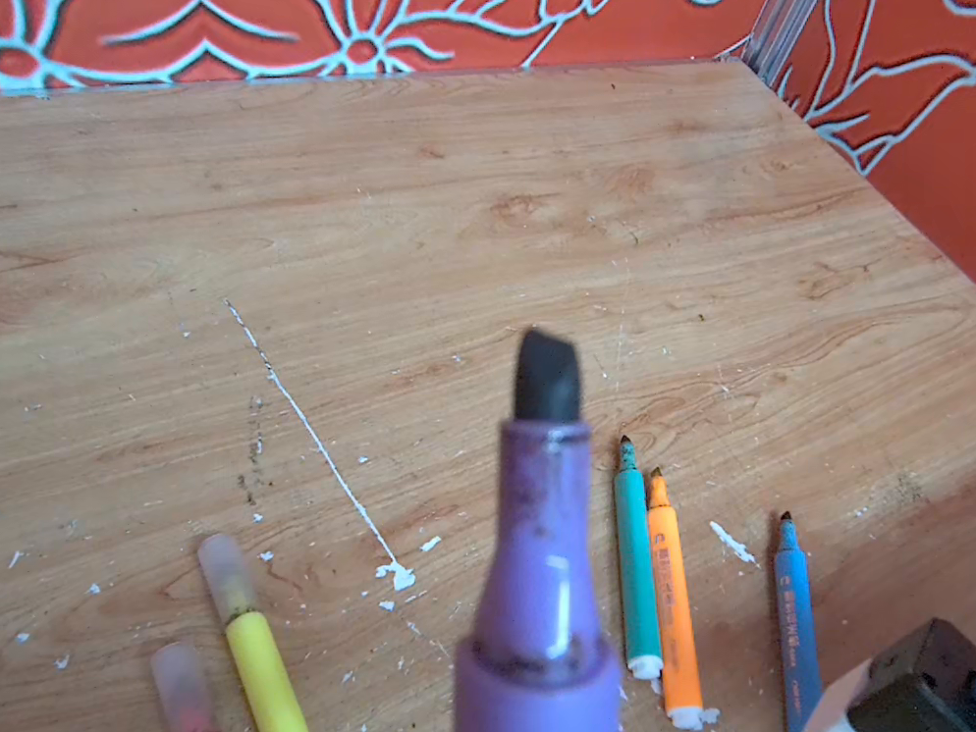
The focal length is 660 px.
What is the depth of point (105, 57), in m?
0.44
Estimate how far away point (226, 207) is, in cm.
39.3
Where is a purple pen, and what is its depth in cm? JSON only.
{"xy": [536, 662], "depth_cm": 5.3}
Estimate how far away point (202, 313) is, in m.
0.35
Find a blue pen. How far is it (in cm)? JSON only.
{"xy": [791, 564], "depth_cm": 33.4}
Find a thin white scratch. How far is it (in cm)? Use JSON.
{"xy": [406, 576], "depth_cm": 29.6}
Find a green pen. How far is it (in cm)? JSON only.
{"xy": [627, 487], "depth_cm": 33.8}
